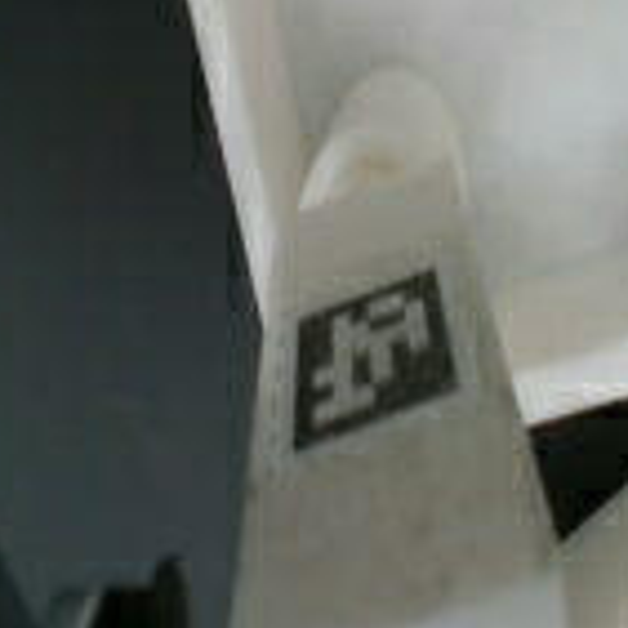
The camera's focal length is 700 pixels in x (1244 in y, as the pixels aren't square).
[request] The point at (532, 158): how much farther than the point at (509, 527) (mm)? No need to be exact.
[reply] 83 mm.
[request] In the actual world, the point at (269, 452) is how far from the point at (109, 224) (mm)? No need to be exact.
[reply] 112 mm.
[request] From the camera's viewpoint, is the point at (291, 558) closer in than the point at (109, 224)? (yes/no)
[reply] Yes.
